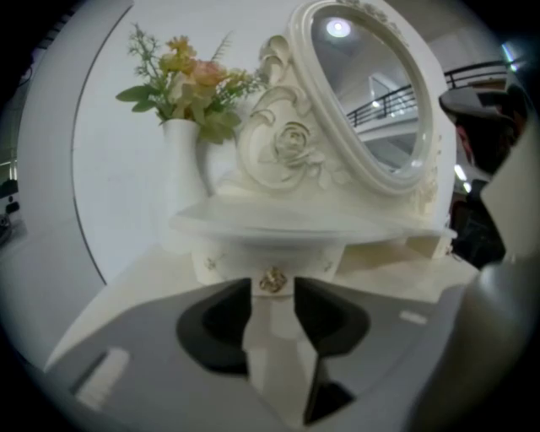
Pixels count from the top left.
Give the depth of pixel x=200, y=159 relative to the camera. 8.0 inches
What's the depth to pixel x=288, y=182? 8.1 inches
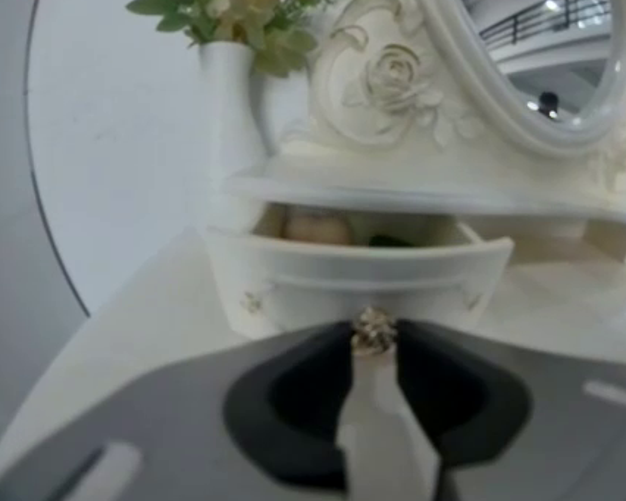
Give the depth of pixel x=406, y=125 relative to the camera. 7.8 inches
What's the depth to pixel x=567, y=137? 6.0 inches
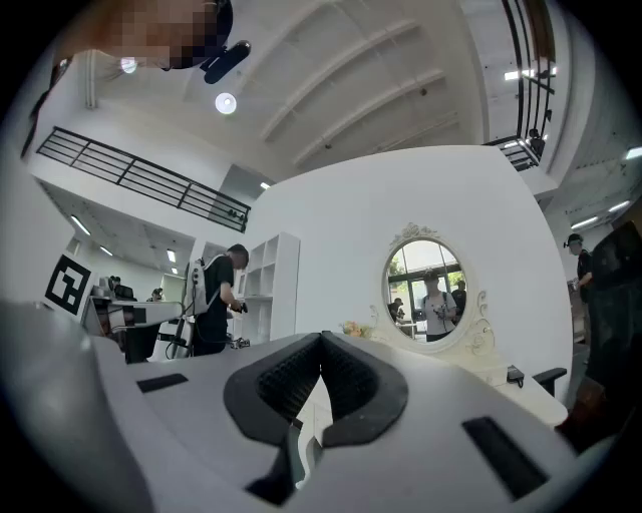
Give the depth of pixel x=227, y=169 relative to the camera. 141.3 inches
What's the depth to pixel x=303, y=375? 3.2 inches
